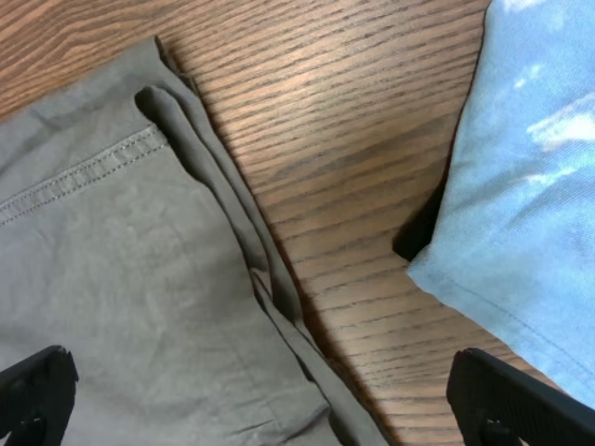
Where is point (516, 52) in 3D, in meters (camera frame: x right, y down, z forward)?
(0.081, -0.064, 0.156)

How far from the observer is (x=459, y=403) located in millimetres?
96

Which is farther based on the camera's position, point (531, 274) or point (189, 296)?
point (189, 296)

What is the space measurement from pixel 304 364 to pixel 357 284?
5.4cm

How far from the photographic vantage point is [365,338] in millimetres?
200

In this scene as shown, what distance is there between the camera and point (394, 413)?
20.9 cm

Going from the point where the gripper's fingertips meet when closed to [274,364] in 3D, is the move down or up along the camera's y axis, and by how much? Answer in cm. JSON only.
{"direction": "down", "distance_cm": 4.0}

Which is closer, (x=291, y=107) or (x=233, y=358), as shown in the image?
(x=291, y=107)

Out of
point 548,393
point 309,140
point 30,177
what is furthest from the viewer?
point 30,177

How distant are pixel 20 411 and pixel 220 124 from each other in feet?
0.455

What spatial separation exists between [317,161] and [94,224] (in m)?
0.121

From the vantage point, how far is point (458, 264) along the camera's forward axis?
0.552 ft

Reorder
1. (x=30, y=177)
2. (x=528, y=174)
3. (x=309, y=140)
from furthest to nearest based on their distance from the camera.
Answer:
1. (x=30, y=177)
2. (x=309, y=140)
3. (x=528, y=174)

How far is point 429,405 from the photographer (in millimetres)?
205

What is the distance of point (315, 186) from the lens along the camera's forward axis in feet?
0.604

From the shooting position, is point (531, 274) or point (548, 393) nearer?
point (548, 393)

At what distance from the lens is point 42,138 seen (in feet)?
0.640

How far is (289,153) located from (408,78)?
0.058 metres

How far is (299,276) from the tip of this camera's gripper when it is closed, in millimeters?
102

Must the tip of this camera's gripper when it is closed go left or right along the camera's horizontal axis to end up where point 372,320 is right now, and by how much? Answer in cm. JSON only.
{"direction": "right", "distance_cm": 4.4}

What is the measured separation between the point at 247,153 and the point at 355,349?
11.0cm

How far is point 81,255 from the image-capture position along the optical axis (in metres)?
0.209

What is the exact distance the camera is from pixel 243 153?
0.184 m

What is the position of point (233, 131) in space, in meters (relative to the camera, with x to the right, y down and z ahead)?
(-0.030, -0.042, 0.182)

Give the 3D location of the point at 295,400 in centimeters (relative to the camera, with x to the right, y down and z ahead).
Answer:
(-0.1, 9.5, 21.5)

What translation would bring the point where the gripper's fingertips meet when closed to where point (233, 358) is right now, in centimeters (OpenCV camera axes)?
(-2.6, 3.8, 11.8)
